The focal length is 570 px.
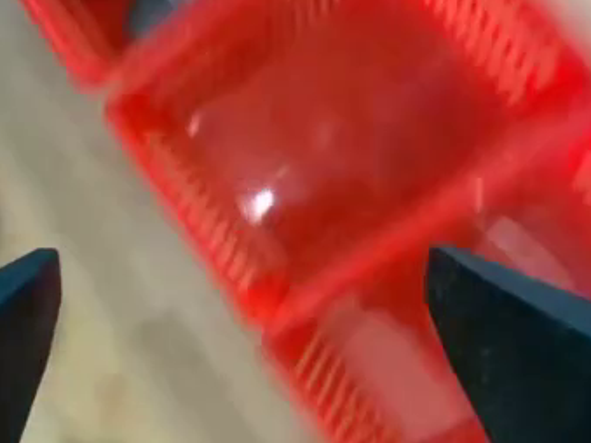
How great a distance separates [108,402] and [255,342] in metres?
0.084

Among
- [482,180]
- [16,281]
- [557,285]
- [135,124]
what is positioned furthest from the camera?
[557,285]

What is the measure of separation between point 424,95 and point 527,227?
0.071 m

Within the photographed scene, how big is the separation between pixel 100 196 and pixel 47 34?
0.090m

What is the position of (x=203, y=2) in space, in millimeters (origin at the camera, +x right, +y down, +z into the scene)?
(-36, -86, 214)

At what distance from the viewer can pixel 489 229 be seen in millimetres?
261

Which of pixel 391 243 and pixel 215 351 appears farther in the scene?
pixel 215 351

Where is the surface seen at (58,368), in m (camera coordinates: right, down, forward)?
(-0.125, 0.078, 0.287)

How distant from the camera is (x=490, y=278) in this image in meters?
0.095

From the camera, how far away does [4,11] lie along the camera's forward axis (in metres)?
0.284

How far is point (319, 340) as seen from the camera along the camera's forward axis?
10.36 inches

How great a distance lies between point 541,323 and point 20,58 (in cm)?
28.9

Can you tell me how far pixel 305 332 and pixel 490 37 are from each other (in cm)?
14.4

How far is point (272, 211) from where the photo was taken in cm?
27.1

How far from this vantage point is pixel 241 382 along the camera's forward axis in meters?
0.278

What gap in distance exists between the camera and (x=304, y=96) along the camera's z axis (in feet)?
0.877

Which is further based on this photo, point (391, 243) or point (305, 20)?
point (305, 20)

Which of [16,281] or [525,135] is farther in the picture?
[525,135]

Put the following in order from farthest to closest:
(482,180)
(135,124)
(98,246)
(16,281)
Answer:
(98,246) > (135,124) > (482,180) > (16,281)

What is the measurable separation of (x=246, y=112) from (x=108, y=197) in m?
0.083

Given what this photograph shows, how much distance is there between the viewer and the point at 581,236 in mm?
258

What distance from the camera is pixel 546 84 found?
0.756 ft

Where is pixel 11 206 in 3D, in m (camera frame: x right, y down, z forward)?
(-0.153, -0.007, 0.287)
